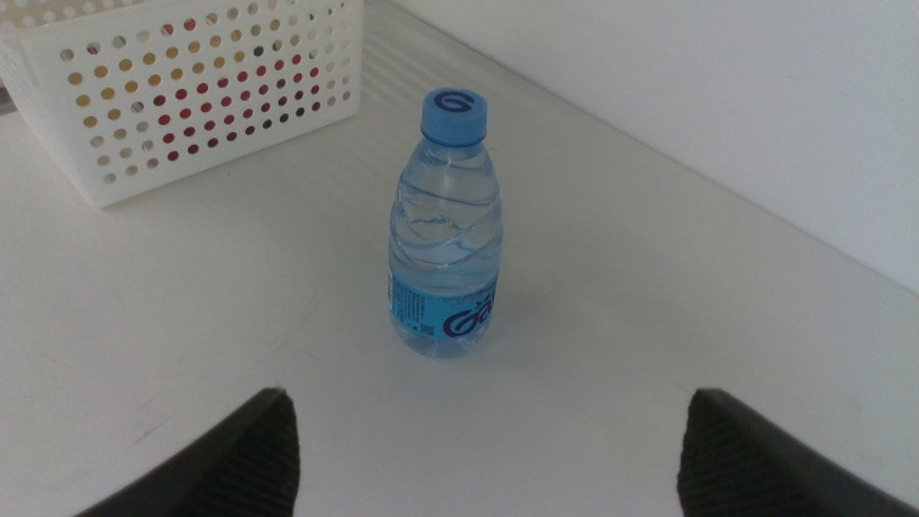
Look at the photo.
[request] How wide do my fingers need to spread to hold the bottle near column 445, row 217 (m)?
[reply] 0.059 m
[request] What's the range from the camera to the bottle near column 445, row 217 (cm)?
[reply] 32.6 cm
